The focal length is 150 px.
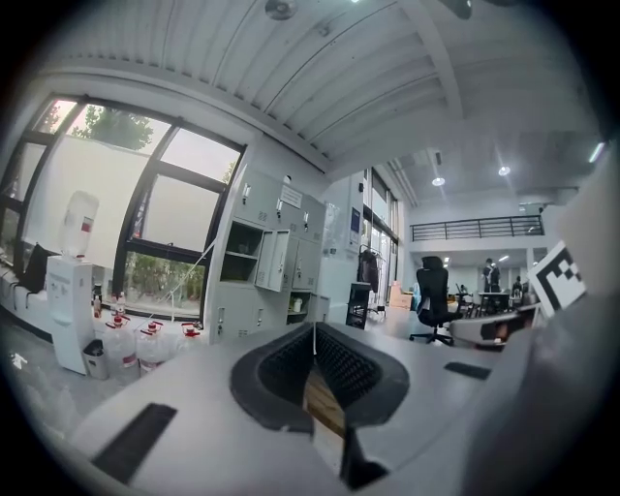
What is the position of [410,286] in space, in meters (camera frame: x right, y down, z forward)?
(3.771, 1.427, 4.921)

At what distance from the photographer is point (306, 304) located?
55.09 inches

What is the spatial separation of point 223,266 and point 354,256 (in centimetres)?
219.2

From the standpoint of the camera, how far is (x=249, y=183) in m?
0.998

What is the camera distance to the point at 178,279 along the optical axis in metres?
1.192

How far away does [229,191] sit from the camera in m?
1.508

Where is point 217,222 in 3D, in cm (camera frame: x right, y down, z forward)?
(-104.5, -29.8, 143.2)

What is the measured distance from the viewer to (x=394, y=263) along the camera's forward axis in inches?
201.52

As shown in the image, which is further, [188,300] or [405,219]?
[405,219]

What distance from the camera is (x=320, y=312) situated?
1.242 meters

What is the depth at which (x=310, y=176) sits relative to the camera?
2.010 meters

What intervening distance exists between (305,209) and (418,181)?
572.3 centimetres

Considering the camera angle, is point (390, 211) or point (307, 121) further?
point (390, 211)

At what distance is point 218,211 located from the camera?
143.6 cm

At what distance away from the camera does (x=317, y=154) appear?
6.416 feet

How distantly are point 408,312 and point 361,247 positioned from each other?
8.184 ft

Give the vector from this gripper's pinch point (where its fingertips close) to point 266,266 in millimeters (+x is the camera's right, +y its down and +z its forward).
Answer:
(-326, 71, 884)

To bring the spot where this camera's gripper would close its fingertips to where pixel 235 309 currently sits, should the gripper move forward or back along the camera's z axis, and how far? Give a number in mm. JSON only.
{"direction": "forward", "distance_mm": 796}

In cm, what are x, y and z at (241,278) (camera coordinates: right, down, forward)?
(-65.1, 27.1, 125.8)

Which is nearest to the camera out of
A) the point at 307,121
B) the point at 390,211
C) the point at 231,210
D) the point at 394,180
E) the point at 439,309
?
the point at 231,210

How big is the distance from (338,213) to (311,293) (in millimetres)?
1024

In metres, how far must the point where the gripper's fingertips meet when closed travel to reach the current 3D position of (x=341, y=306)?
1.610

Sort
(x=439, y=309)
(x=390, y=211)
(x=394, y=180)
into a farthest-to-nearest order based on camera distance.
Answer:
(x=390, y=211)
(x=394, y=180)
(x=439, y=309)

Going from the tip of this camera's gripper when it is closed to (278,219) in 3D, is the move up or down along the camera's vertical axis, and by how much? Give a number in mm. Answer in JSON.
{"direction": "up", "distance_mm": 299}

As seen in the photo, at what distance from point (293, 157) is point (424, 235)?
5861 mm

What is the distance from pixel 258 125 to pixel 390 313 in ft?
15.034
